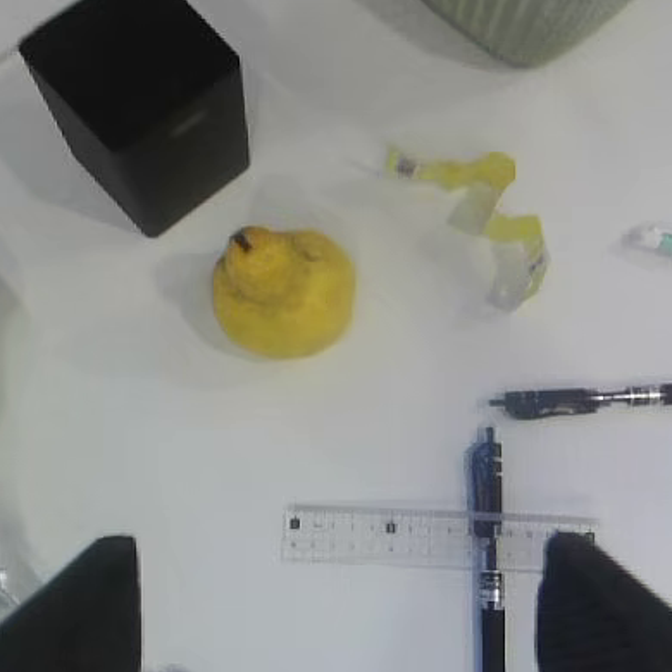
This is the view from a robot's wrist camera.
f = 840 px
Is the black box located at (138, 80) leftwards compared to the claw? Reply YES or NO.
YES
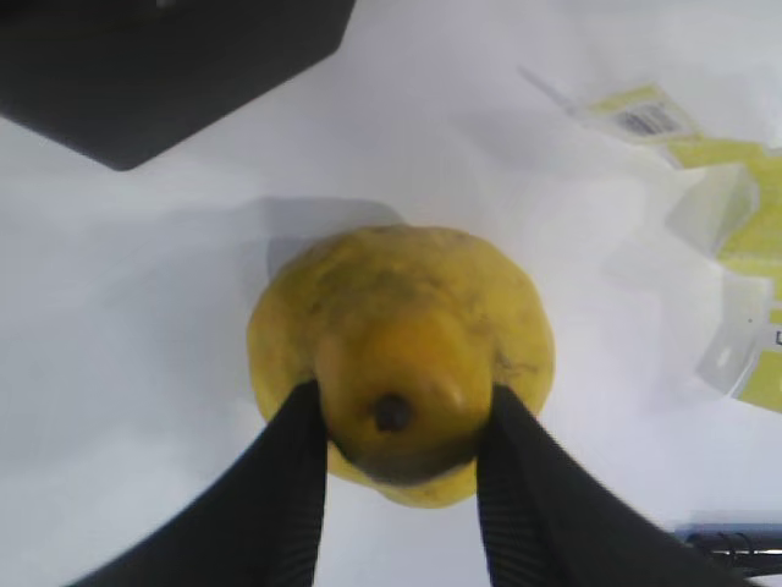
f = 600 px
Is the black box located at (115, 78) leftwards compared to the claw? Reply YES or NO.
YES
